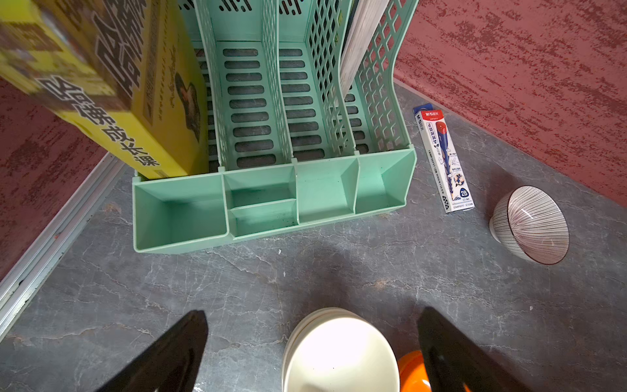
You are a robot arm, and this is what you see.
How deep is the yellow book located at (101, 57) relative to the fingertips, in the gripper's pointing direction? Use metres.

0.067 m along the approach axis.

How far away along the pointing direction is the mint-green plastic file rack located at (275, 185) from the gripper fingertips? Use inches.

Something like 8.3 in.

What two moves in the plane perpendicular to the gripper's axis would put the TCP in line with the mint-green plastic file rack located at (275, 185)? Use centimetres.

Move the gripper 4.9 cm to the left and 3.9 cm down.

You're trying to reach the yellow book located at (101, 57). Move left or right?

left

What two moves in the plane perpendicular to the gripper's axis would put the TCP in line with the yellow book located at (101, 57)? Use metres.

The sideways and vertical offset from the gripper's axis to the yellow book located at (101, 57) is 0.108 m to the left and 0.095 m up.

